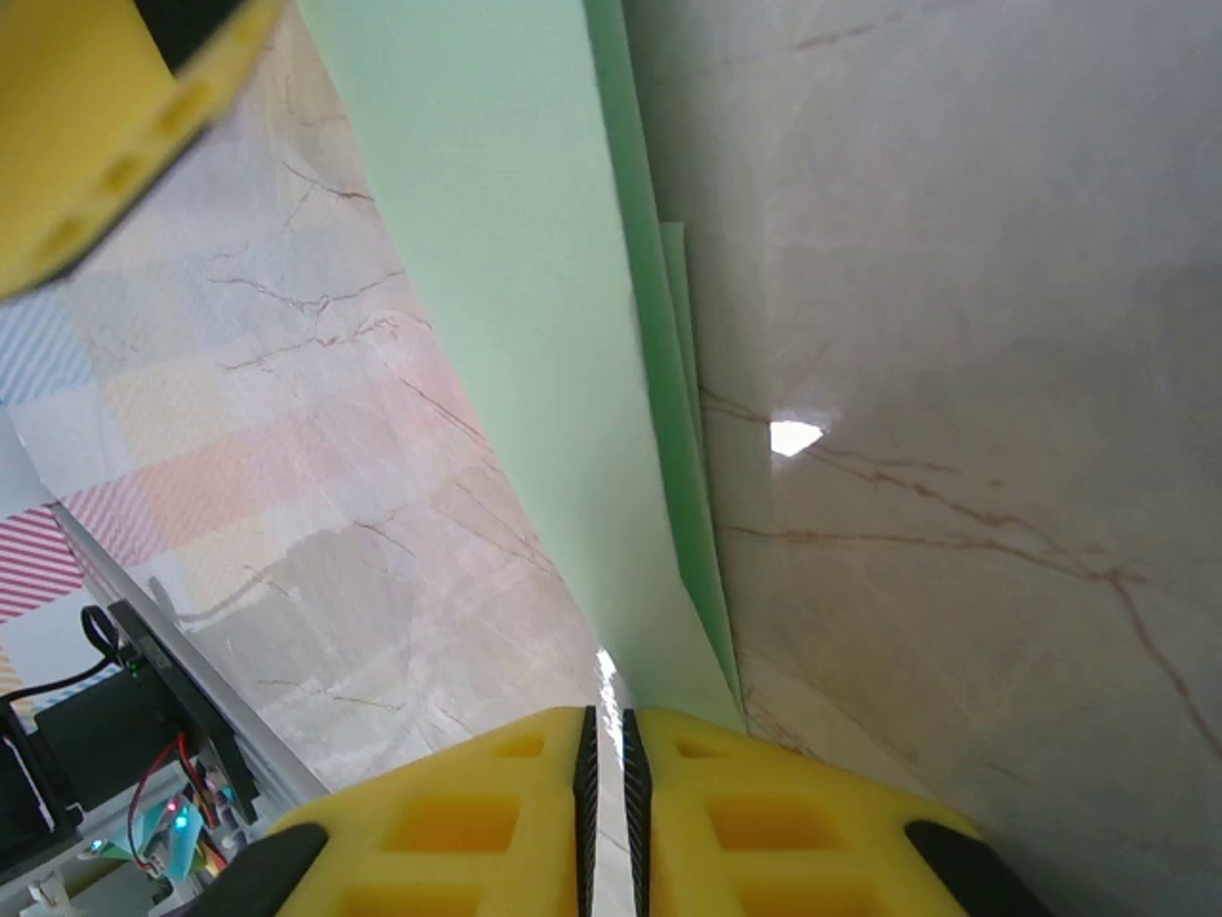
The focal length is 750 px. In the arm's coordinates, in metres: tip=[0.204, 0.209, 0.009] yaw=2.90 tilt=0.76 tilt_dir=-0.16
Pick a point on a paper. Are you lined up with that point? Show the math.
Paper: at (472, 104)
Spot straight below the gripper: (637, 723)
Error right in the picture: about -0.019 m
Error up in the picture: about 0.072 m
Picture right, in the arm's axes = (cos(yaw), sin(yaw)) = (cos(2.90), sin(2.90)) = (-0.971, 0.239)
Picture up, in the arm's axes = (-sin(yaw), cos(yaw)) = (-0.239, -0.971)
Move = error right * picture right + error up * picture up = -0.019 * (-0.971, 0.239) + 0.072 * (-0.239, -0.971) = (0.001, -0.074) m
Target = tip + move = (0.204, 0.209) + (0.001, -0.074) = (0.205, 0.135) m
Distance to move = sqrt(0.001^2 + (-0.074)^2) = 0.074 m
Lined up (within 0.02 m)? 0.074 >= 0.02, so no
